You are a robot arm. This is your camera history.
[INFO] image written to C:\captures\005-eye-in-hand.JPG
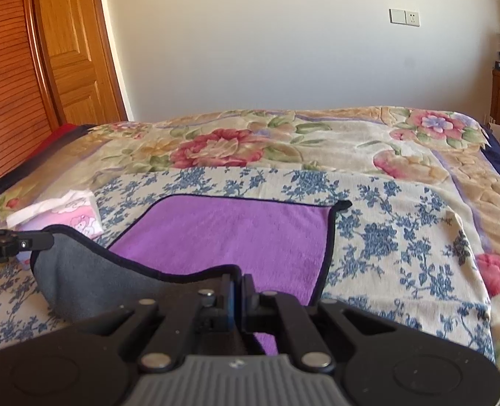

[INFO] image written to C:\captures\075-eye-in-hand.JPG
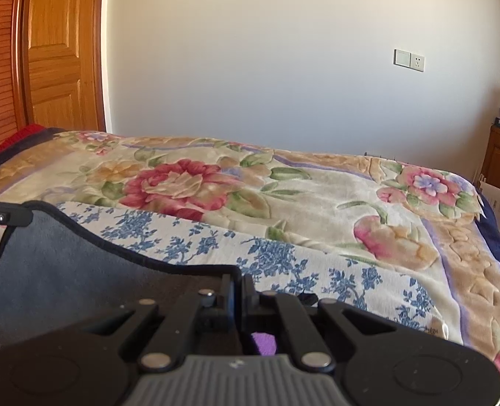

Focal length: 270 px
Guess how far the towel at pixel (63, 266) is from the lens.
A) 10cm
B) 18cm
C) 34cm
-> B
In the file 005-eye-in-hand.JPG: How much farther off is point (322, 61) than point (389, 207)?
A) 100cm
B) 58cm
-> A
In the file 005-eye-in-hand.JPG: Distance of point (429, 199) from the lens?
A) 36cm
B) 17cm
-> A
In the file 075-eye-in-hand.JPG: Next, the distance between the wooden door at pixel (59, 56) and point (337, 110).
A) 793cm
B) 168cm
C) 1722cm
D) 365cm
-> B
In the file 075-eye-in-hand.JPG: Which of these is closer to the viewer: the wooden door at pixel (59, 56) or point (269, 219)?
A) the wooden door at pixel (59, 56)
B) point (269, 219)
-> B
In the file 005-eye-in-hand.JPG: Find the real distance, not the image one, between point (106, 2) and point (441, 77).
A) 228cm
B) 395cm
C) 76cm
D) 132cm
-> A
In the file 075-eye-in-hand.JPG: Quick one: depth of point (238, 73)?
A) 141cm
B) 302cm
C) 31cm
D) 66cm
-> A
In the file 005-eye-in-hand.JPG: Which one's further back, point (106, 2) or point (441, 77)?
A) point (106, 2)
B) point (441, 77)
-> A
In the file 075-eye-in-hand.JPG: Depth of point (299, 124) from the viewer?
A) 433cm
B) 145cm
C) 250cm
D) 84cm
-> B
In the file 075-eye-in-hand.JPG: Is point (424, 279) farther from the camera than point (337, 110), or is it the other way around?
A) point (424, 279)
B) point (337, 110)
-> B
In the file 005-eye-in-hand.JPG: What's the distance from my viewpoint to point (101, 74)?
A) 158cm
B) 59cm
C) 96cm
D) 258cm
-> A
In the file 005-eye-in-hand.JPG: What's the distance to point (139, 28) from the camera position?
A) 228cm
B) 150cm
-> B
